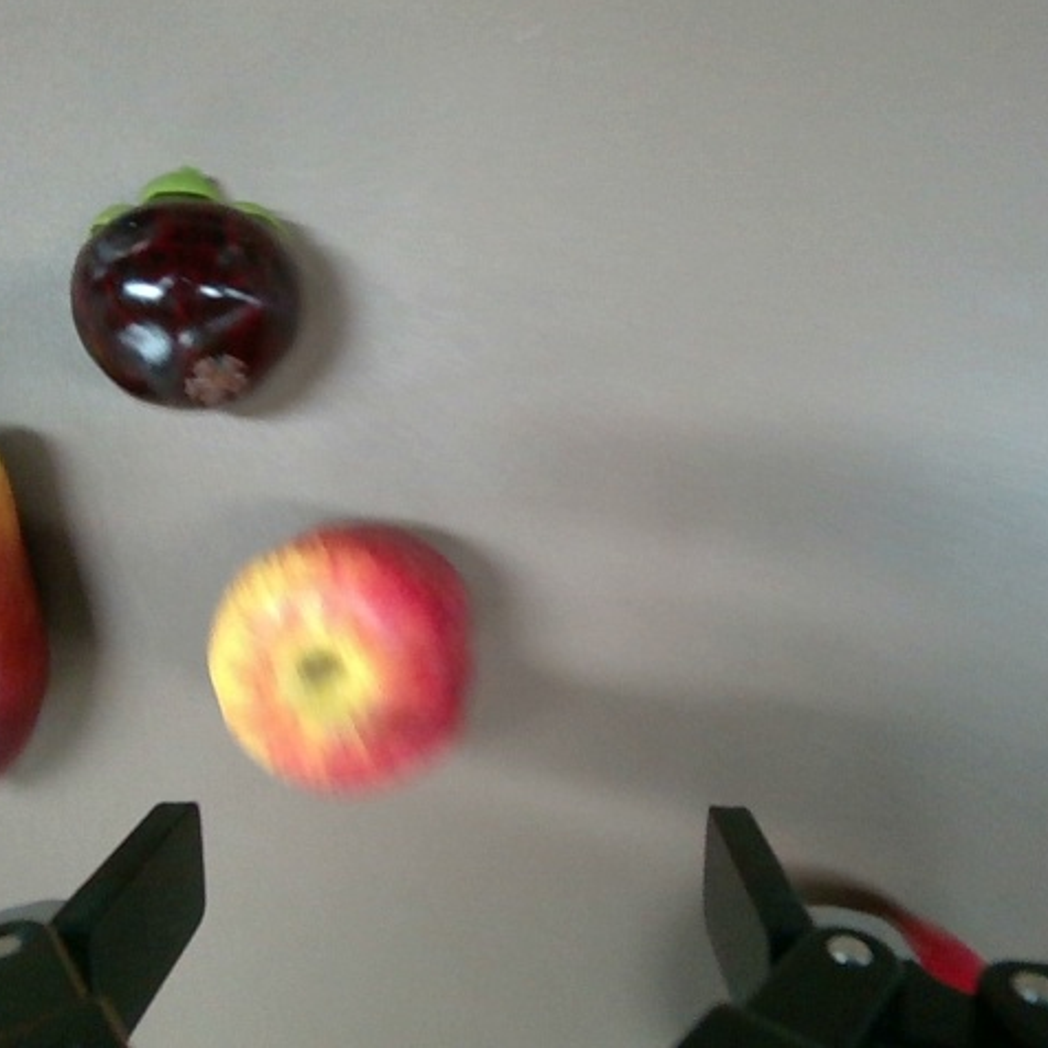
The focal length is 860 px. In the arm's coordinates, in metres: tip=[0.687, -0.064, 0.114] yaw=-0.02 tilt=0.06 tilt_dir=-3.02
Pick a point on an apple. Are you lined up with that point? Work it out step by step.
Apple: pixel (340, 630)
Going straight down, the gripper lands at: (498, 685)
Gap right in the picture: about -0.035 m
Gap up in the picture: about 0.032 m
Picture right, in the arm's axes = (cos(yaw), sin(yaw)) = (cos(-0.02), sin(-0.02)) = (1.000, -0.020)
Picture up, in the arm's axes = (-sin(yaw), cos(yaw)) = (0.020, 1.000)
Move = gap right * picture right + gap up * picture up = -0.035 * (1.000, -0.020) + 0.032 * (0.020, 1.000) = (-0.034, 0.033) m
Target = tip + move = (0.687, -0.064) + (-0.034, 0.033) = (0.653, -0.031) m
Distance to move = sqrt((-0.034)^2 + 0.033^2) = 0.047 m
Lined up (within 0.02 m)? 0.047 >= 0.02, so no
